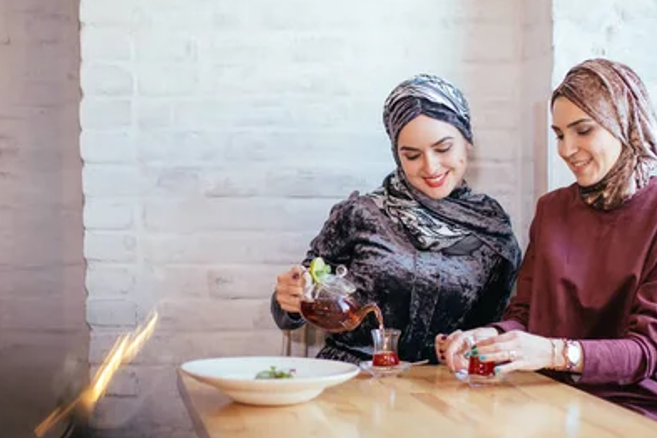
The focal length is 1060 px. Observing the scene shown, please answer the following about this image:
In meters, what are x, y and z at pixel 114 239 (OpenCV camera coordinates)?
(-0.54, 0.05, 2.69)

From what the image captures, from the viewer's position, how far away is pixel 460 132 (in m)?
2.37

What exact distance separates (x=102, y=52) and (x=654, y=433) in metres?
1.75

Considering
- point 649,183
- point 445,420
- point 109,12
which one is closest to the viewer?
point 445,420

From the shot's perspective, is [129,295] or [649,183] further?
[129,295]

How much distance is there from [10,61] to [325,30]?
2.80 feet

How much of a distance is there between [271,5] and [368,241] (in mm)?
710

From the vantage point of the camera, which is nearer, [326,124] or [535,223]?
[535,223]

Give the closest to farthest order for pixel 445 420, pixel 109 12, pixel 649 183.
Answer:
pixel 445 420
pixel 649 183
pixel 109 12

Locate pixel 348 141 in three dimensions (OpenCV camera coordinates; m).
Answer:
(0.05, -0.20, 2.74)

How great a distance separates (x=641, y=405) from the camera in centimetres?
198

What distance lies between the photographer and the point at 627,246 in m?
2.06

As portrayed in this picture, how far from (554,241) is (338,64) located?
0.83 meters

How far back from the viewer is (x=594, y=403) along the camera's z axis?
1703 mm

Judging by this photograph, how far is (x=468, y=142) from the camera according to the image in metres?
2.41

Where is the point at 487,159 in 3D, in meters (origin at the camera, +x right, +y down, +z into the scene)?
(0.42, -0.16, 2.79)

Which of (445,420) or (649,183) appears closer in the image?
(445,420)

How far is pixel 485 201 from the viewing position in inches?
97.0

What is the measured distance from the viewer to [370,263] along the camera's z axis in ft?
7.81

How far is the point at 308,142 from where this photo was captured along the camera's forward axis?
8.96 feet

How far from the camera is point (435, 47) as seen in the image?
9.09 ft

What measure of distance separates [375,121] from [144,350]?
2.73 feet

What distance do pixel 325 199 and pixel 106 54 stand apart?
0.66 m
